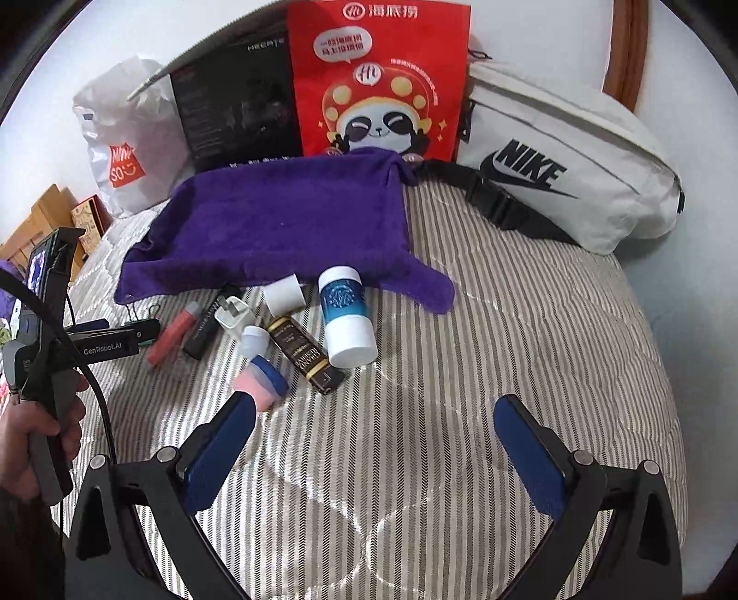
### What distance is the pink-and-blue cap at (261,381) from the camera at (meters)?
0.187 m

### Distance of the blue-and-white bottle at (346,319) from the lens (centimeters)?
20.0 cm

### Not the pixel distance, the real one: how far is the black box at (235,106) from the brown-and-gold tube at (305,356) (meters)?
0.390 m

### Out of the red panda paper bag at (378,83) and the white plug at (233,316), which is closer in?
the white plug

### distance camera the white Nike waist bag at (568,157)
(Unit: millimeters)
240 mm

